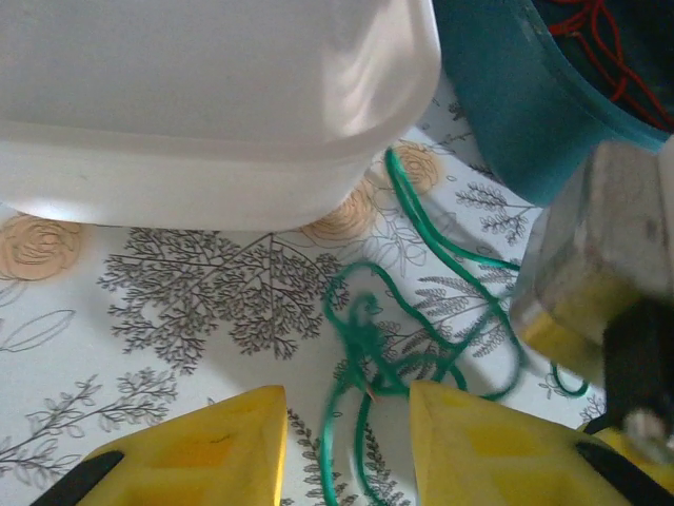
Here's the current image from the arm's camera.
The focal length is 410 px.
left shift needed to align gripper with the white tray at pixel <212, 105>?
Yep.

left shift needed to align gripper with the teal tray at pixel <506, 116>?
Nope.

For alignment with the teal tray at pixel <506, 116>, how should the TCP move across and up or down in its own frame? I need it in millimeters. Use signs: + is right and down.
[65, -50]

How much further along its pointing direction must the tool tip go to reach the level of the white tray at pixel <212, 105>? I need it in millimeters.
115

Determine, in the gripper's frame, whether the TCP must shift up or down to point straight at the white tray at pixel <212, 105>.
up

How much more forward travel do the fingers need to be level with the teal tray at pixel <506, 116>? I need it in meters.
0.103

